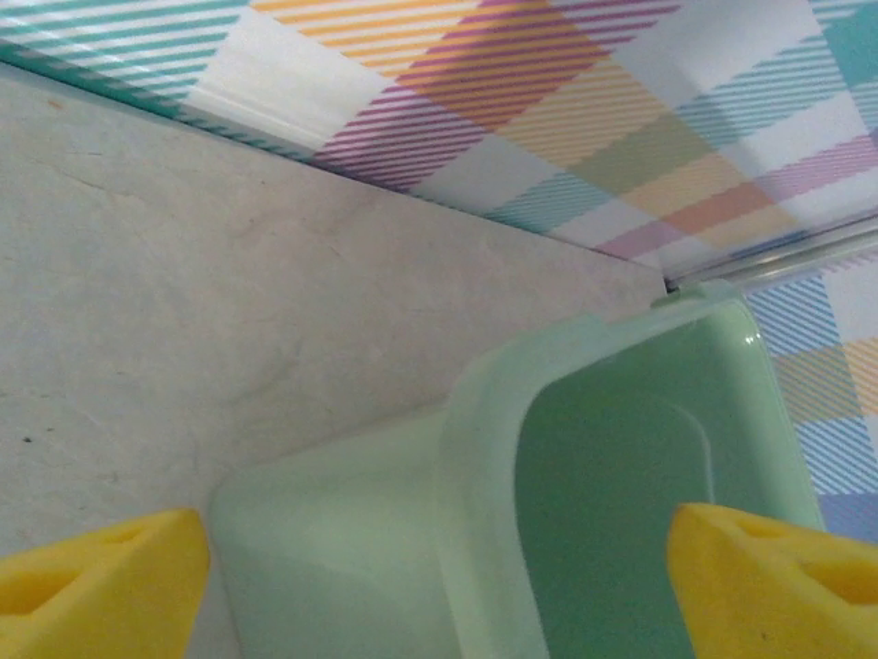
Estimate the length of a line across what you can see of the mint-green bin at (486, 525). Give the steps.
Real size ≈ 28.7 cm
Edges: (229, 596), (796, 442)
Apparent size = √((796 − 229)² + (596 − 442)²) = 588 px
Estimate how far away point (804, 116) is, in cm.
39.4
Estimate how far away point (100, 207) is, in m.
0.252
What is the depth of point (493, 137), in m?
0.370
